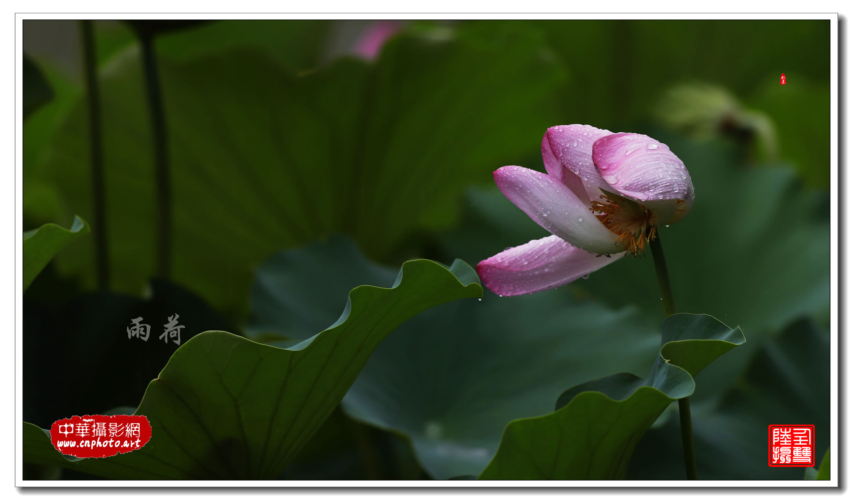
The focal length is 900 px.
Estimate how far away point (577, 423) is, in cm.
60.1
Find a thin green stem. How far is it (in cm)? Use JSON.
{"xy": [96, 156], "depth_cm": 90.5}
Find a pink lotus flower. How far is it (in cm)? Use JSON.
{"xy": [588, 206], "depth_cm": 60.3}
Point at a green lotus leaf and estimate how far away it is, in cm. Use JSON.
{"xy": [263, 386], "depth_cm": 62.3}
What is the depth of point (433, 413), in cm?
77.0
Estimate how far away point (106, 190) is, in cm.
90.3
